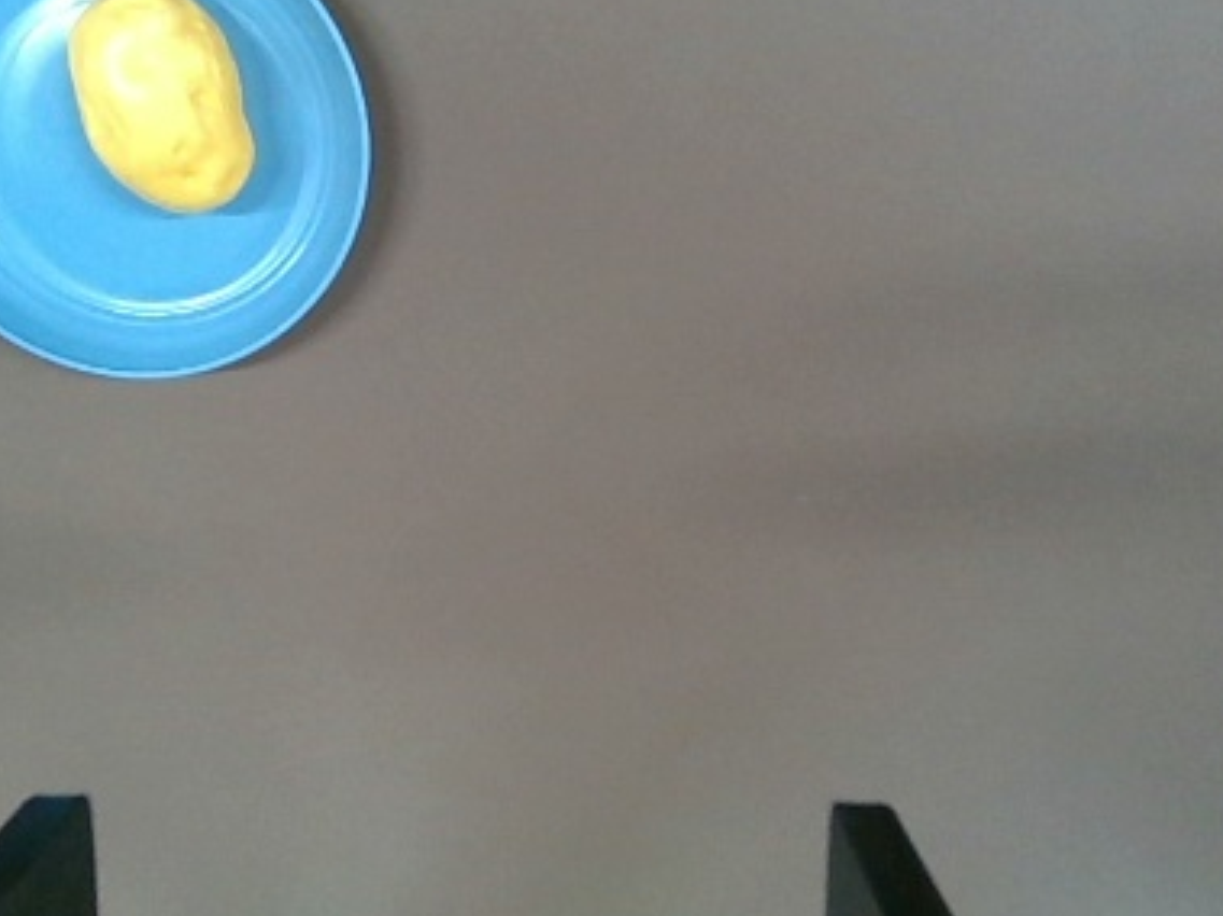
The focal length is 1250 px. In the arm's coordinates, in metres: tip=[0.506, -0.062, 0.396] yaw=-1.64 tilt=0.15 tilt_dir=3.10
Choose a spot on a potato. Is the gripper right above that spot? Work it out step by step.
Potato: at (166, 88)
Where the gripper would land: (517, 270)
Error right in the image ≈ -0.132 m
Error up in the image ≈ 0.083 m
Image right, in the arm's axes = (cos(yaw), sin(yaw)) = (cos(-1.64), sin(-1.64)) = (-0.069, -0.998)
Image up, in the arm's axes = (-sin(yaw), cos(yaw)) = (0.998, -0.069)
Move = error right × image right + error up × image up = -0.132 × (-0.069, -0.998) + 0.083 × (0.998, -0.069) = (0.092, 0.126) m
Goal = tip + move = (0.506, -0.062) + (0.092, 0.126) = (0.598, 0.064) m
Length of the move = √(0.092² + 0.126²) = 0.156 m
Lined up (within 0.02 m)? 0.156 ≥ 0.02, so no
